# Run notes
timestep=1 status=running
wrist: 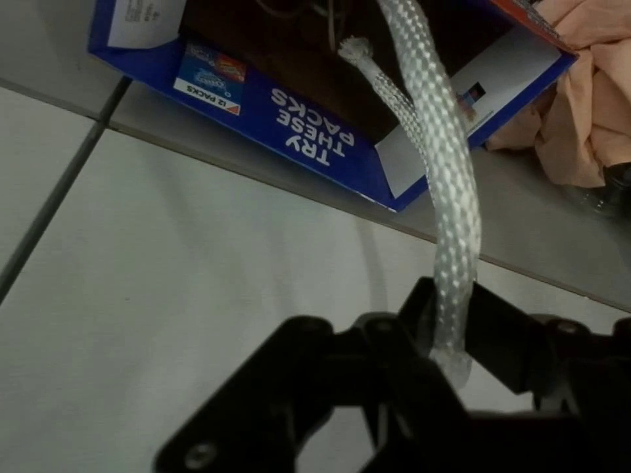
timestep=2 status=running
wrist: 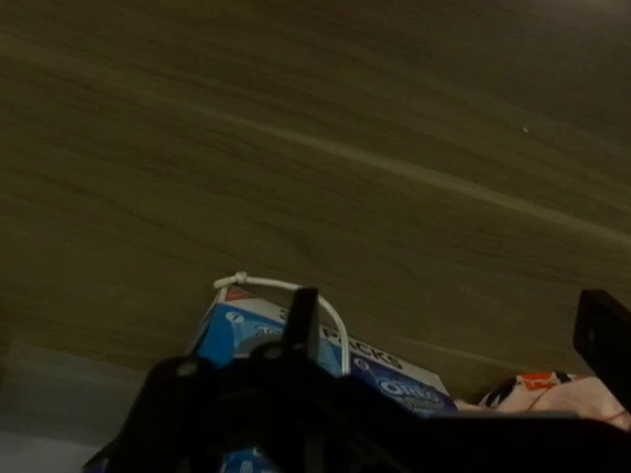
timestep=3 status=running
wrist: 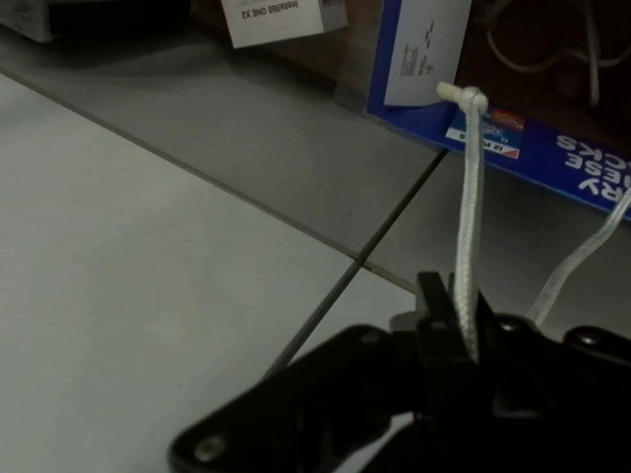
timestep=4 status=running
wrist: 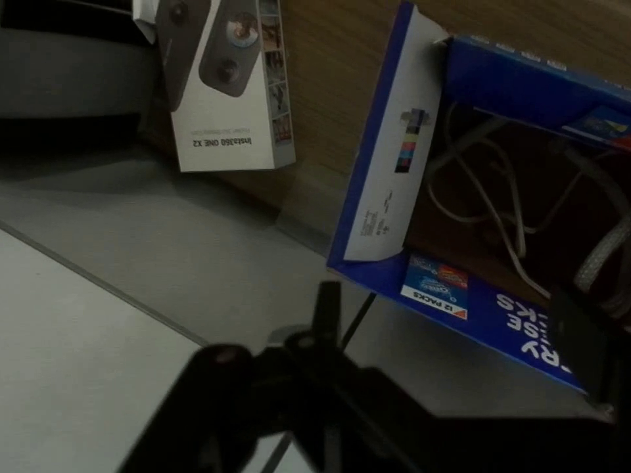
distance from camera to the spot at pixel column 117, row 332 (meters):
0.35
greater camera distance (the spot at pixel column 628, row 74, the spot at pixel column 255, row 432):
spot at pixel column 628, row 74
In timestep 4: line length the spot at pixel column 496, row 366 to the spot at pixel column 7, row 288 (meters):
0.43
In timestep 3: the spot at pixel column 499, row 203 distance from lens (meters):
0.46
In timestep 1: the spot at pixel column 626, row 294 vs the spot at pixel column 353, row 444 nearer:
spot at pixel column 353, row 444
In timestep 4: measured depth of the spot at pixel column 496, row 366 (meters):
0.48
